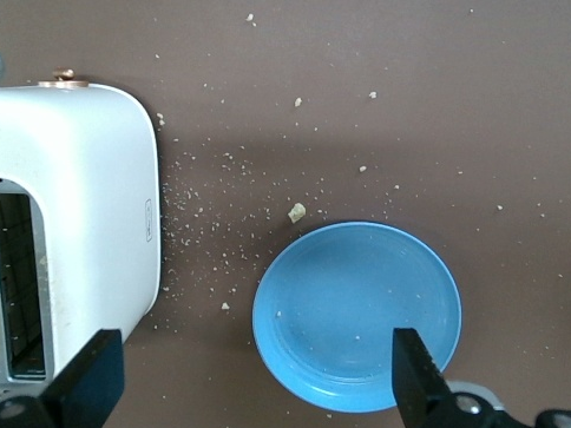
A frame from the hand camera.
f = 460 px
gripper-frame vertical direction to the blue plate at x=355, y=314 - down
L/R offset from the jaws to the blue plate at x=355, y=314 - right by 7.6 centimeters
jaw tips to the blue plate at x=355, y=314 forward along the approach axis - 27.8 centimeters
